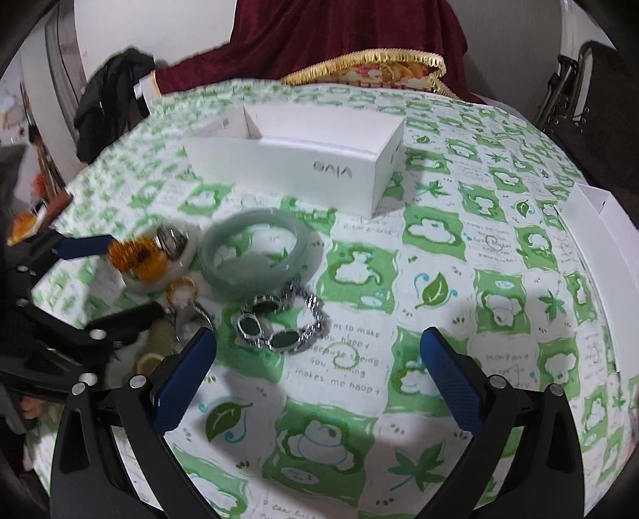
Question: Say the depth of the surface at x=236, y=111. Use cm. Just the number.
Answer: 22.9

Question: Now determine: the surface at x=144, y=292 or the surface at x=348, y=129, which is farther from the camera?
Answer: surface at x=348, y=129

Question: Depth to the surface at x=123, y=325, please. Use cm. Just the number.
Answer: 9.3

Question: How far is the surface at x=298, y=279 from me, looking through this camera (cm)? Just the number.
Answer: 13.8

